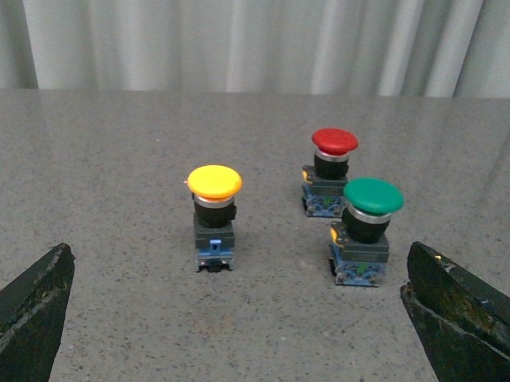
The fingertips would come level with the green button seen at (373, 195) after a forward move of 139 mm.
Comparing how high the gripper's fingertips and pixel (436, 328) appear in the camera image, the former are higher.
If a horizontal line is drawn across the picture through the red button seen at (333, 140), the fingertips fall below it.
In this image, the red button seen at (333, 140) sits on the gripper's right.
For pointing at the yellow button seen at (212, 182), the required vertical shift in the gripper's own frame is down.
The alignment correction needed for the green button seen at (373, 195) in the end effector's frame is 106 mm to the right and 78 mm down.
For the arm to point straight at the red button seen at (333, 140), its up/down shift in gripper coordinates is 82 mm down.
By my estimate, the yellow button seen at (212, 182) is 285 mm from the camera.
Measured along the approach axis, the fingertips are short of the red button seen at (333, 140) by 229 mm.
